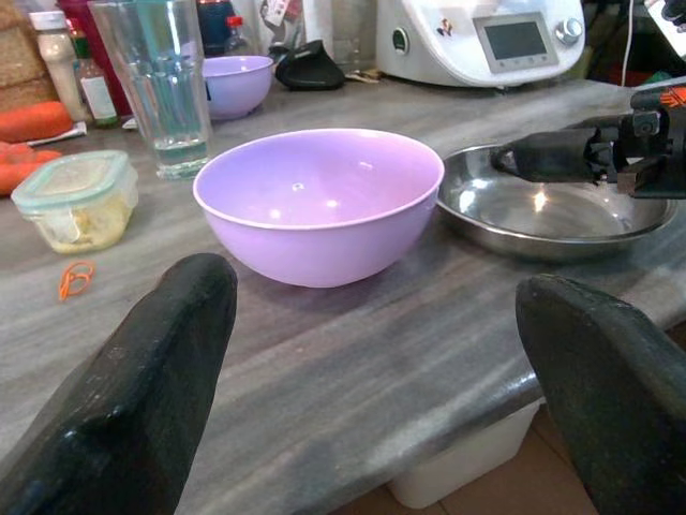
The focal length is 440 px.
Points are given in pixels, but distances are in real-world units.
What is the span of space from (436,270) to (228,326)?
18.9cm

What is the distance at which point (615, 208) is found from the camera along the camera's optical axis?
30.6 cm

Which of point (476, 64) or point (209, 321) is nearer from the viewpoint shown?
point (209, 321)

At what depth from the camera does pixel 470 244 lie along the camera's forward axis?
0.950 ft

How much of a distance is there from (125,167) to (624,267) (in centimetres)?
34.6

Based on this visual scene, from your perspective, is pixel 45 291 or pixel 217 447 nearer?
pixel 217 447

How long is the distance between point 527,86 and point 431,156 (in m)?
0.494

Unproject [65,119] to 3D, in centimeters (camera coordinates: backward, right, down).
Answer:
(-52.9, -34.2, -16.6)

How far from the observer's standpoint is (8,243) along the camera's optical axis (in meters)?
0.322

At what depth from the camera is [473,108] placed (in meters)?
0.564

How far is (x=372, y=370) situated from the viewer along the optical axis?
20.5cm

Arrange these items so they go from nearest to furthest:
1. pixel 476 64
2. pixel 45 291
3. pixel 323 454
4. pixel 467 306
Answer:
pixel 323 454 < pixel 467 306 < pixel 45 291 < pixel 476 64

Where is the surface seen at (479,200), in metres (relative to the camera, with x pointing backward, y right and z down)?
(-0.328, 0.100, -0.042)

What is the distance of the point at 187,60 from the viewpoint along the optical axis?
0.370 meters

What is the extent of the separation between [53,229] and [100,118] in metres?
0.341

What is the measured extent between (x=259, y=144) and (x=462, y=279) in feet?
0.523

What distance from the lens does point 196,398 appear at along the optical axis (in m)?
0.077

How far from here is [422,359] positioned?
210 mm

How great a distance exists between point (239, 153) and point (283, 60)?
0.450 m

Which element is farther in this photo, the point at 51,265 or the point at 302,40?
the point at 302,40

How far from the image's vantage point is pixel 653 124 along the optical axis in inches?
8.57

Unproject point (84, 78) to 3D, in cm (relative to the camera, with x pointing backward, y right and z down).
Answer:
(-52.8, -31.9, -21.6)

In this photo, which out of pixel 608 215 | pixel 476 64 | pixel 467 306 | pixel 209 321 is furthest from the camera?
pixel 476 64
